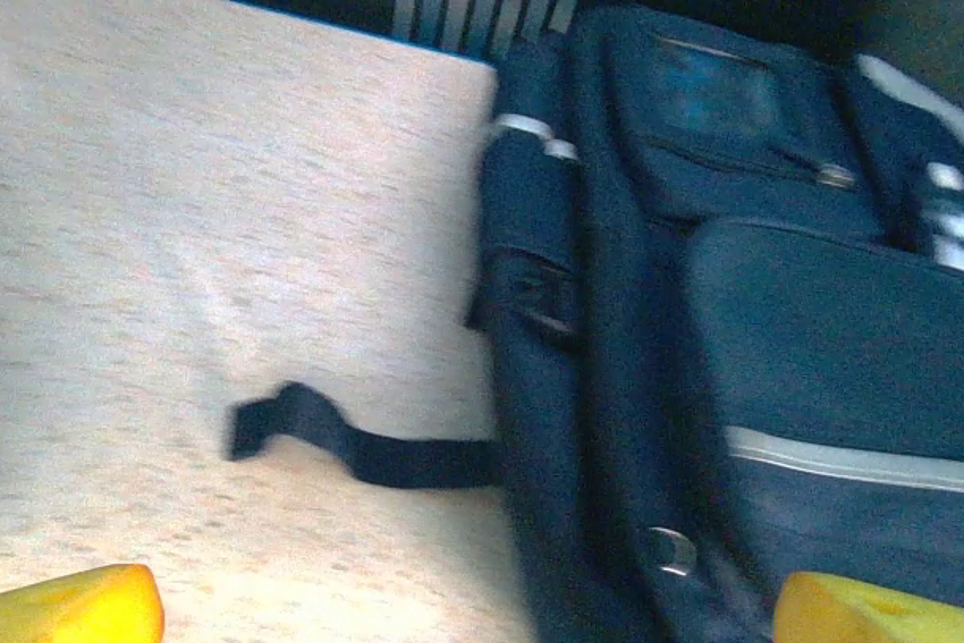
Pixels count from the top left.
Distance from the claw tips to the bag near column 730, row 372 is estimated at 13.6 cm.
